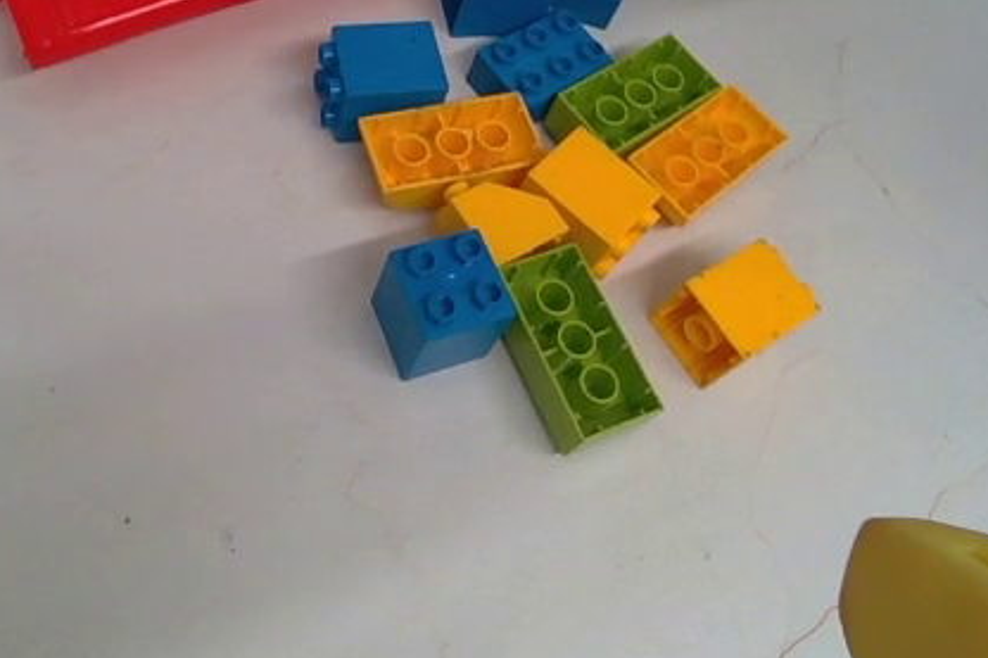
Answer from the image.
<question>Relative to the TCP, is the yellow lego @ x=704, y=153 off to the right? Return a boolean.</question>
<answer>true</answer>
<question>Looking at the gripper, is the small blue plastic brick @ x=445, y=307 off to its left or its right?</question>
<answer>right</answer>
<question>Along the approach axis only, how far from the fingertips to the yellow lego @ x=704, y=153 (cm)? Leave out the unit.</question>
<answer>26.4</answer>
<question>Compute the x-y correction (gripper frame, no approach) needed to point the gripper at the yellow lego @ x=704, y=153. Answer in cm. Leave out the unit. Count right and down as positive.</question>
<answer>12.8, 5.8</answer>
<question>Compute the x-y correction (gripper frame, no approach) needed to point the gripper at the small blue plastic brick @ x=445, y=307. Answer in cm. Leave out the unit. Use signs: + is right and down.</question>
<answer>2.3, 7.5</answer>
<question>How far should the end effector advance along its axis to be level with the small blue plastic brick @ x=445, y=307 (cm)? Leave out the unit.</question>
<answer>17.8</answer>
